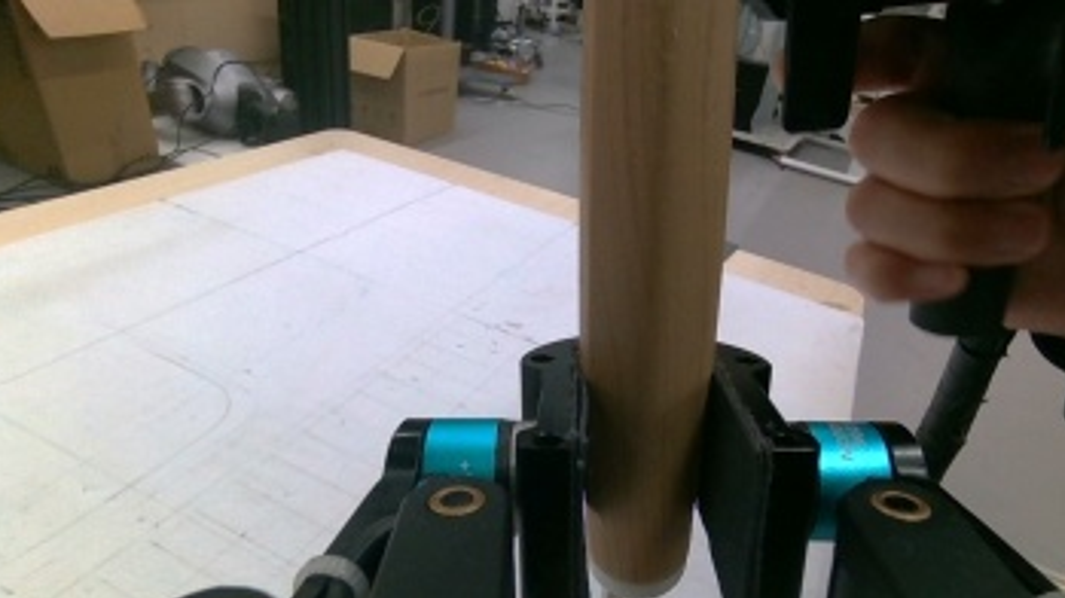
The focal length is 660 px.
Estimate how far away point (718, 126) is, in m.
0.082
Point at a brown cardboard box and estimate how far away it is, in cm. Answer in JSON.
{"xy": [404, 59], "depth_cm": 247.6}
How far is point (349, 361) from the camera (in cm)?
35.7
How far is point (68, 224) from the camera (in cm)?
44.0
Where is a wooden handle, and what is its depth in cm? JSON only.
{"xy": [660, 41], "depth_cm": 7.7}
